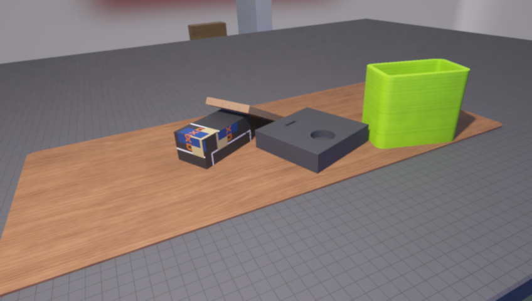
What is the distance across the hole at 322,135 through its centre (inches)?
1 inch
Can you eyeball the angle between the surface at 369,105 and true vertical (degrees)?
0°
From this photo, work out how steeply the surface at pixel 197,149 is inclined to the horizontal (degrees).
90°
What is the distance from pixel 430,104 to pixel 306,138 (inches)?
6 inches
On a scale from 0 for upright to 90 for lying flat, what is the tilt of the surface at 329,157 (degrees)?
0°
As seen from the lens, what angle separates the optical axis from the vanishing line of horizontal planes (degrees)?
28°
